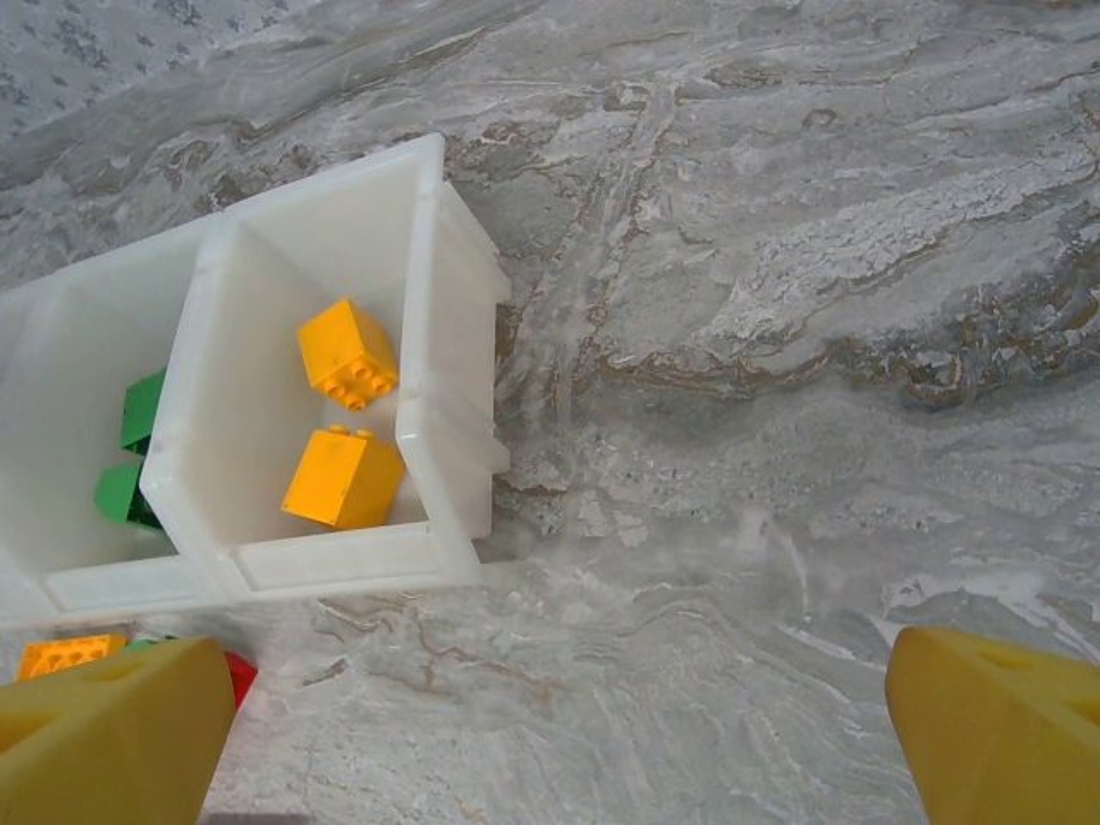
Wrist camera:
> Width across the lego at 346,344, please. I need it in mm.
About 43 millimetres
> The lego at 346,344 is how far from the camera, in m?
About 0.315 metres
